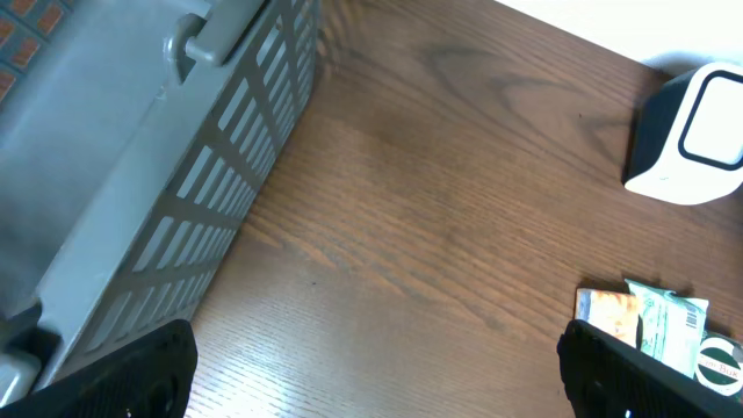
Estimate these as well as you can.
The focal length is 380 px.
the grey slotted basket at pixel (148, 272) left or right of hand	Left.
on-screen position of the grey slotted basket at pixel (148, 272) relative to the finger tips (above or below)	Above.
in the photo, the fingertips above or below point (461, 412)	Above.
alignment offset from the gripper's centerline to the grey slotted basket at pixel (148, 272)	Left by 103 millimeters, then down by 29 millimeters.
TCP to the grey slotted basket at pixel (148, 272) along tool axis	71 millimeters.
